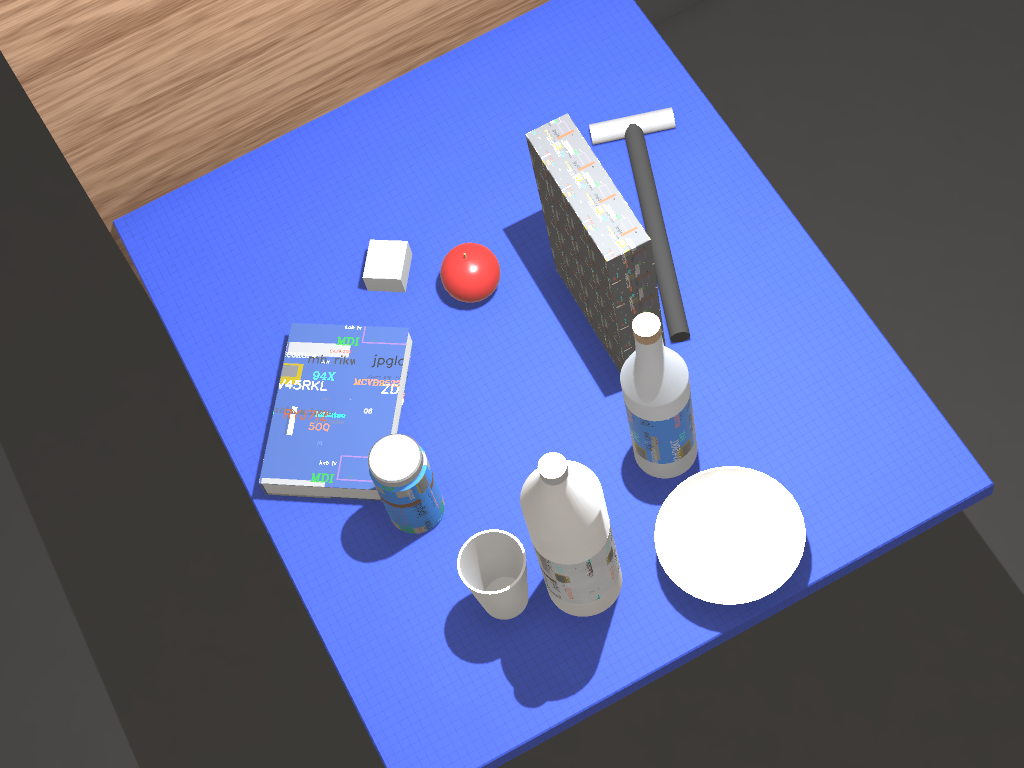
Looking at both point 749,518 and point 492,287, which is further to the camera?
point 492,287

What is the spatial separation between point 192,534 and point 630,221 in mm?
1220

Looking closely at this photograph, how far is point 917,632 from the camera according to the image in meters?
2.778

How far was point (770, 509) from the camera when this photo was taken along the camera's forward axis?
2187 mm

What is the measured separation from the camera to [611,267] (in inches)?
81.29

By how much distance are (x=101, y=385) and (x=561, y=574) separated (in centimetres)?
135.0

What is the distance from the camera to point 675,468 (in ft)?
7.298

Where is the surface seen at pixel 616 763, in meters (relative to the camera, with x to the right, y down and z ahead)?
(0.152, 0.551, 2.749)

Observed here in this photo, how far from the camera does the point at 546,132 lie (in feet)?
7.028

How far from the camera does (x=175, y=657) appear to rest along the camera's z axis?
2.925 metres

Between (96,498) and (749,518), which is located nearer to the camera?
(749,518)

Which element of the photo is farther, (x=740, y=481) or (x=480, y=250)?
(x=480, y=250)

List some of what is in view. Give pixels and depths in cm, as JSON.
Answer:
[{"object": "jar", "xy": [406, 483], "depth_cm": 213.9}, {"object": "box", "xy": [593, 236], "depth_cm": 206.8}]

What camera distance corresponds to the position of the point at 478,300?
236.9 cm

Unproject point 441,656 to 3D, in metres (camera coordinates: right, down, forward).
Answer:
(-0.081, 0.314, 2.177)

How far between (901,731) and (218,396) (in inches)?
43.17

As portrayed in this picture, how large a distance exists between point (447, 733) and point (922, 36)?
5.610 ft

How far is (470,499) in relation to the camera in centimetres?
226.7
